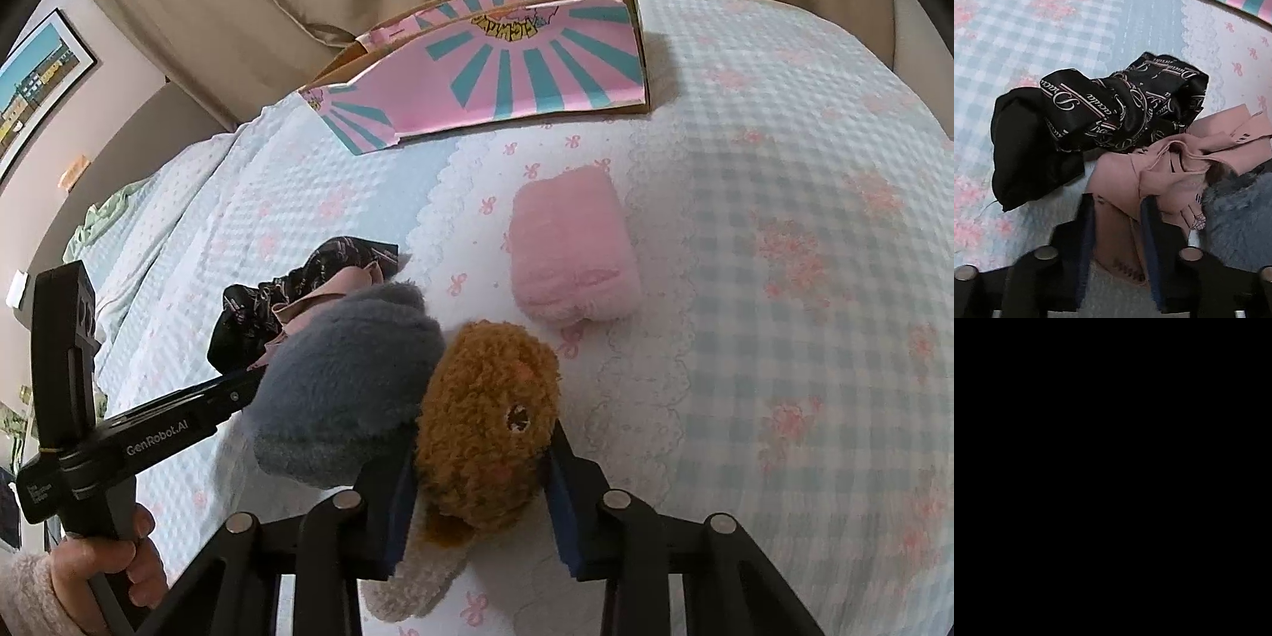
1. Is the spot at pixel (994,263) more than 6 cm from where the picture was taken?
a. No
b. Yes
b
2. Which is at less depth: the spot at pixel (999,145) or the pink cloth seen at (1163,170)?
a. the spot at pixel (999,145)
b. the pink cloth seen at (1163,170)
a
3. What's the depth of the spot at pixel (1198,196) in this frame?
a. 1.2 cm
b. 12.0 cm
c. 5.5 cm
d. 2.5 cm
b
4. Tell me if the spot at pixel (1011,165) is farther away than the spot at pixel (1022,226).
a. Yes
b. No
b
